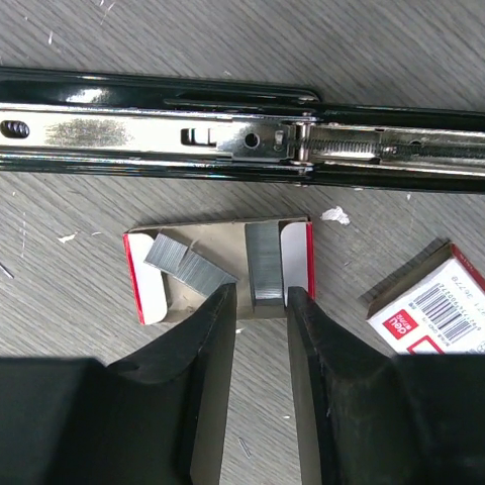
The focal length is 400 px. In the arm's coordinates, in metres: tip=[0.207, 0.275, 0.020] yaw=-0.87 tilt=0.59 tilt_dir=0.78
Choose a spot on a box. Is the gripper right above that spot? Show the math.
Box: pixel (444, 308)
Where the gripper would land: (261, 288)
Offset right in the picture ≈ 0.068 m
Offset up in the picture ≈ -0.004 m
Picture right, in the arm's axes = (cos(yaw), sin(yaw)) = (cos(-0.87), sin(-0.87)) = (0.645, -0.764)
Picture up, in the arm's axes = (-sin(yaw), cos(yaw)) = (0.764, 0.645)
Move = offset right * picture right + offset up * picture up = 0.068 * (0.645, -0.764) + (-0.004) * (0.764, 0.645) = (0.041, -0.055) m
Goal = tip + move = (0.207, 0.275) + (0.041, -0.055) = (0.248, 0.220) m
Length of the move = sqrt(0.041^2 + (-0.055)^2) = 0.069 m
Lined up (within 0.02 m)? 0.069 >= 0.02, so no
